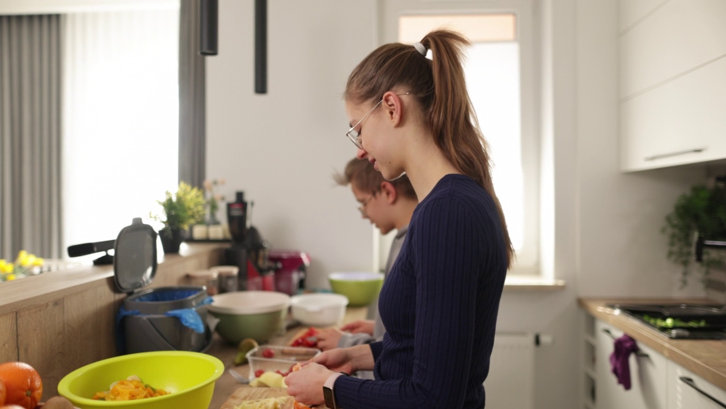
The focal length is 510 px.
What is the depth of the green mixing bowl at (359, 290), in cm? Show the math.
Endpoints: (328, 280), (383, 280)
Physical size ≈ 26.9 cm
Apparent size = 383 - 328 = 55 px
Distance from the camera = focal length * physical size / apparent size = 510 * 26.9 / 55 = 249.4 cm
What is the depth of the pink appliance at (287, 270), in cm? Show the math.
Endpoints: (290, 250), (290, 295)
Physical size ≈ 22.9 cm
Apparent size = 295 - 250 = 45 px
Distance from the camera = focal length * physical size / apparent size = 510 * 22.9 / 45 = 259.5 cm
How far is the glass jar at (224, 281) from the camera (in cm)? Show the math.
Endpoints: (209, 269), (238, 269)
Physical size ≈ 12.5 cm
Apparent size = 238 - 209 = 29 px
Distance from the camera = focal length * physical size / apparent size = 510 * 12.5 / 29 = 219.8 cm
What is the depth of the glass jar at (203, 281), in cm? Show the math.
Endpoints: (188, 280), (218, 280)
Physical size ≈ 12.0 cm
Apparent size = 218 - 188 = 30 px
Distance from the camera = focal length * physical size / apparent size = 510 * 12.0 / 30 = 204.0 cm
